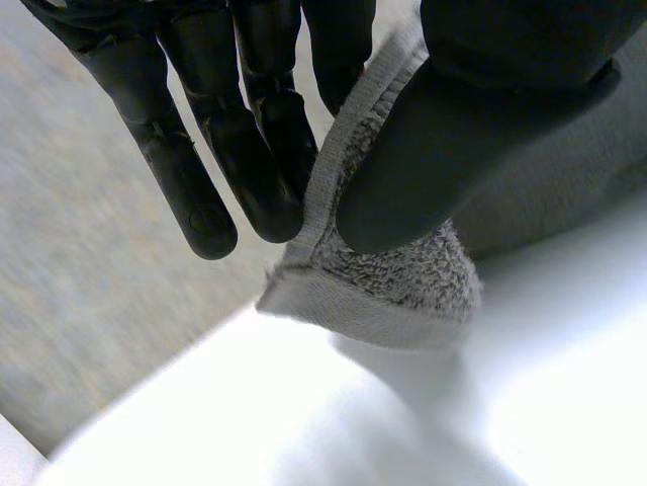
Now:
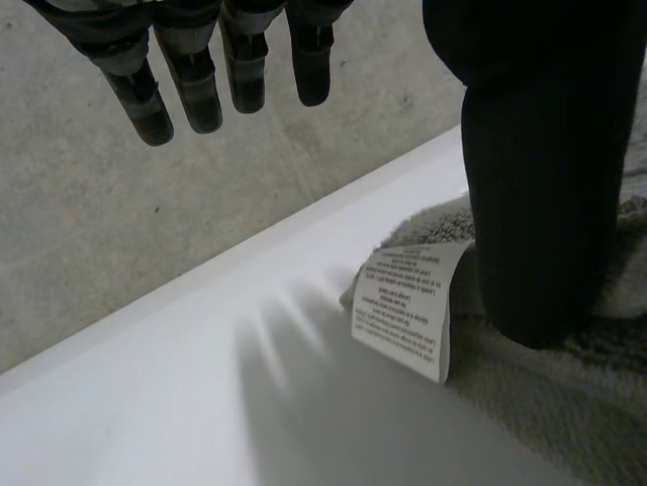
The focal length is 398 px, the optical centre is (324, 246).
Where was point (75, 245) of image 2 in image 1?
[155, 281]
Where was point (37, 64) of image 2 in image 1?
[111, 113]
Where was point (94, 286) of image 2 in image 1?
[175, 319]
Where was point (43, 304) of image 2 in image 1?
[129, 343]
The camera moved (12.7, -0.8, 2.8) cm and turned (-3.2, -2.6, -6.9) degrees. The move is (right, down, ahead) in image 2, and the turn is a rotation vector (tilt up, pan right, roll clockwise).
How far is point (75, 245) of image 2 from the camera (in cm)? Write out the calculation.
Same point in image 1: (155, 281)
Lens distortion: small
Without the rotation = (155, 281) rotated by (3.2, 2.6, 6.9) degrees = (175, 239)
Parallax in x = 175 − 75 = 100 px
Pixels from centre = 175 − 324 = -149 px
Depth = (focal length × move right − pixels from centre × move ahead) / parallax = (398 × 12.7 − (-149) × 2.8) / 100 = (5054.6 − (-417.2)) / 100 = 5471.8 / 100 = 54.7 cm
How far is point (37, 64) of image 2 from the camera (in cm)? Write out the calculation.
Same point in image 1: (111, 113)
Lens distortion: small
Without the rotation = (111, 113) rotated by (3.2, 2.6, 6.9) degrees = (148, 67)
Parallax in x = 148 − 37 = 111 px
Pixels from centre = 148 − 324 = -176 px
Depth = (focal length × move right − pixels from centre × move ahead) / parallax = (398 × 12.7 − (-176) × 2.8) / 111 = (5054.6 − (-492.8)) / 111 = 5547.4 / 111 = 50.0 cm
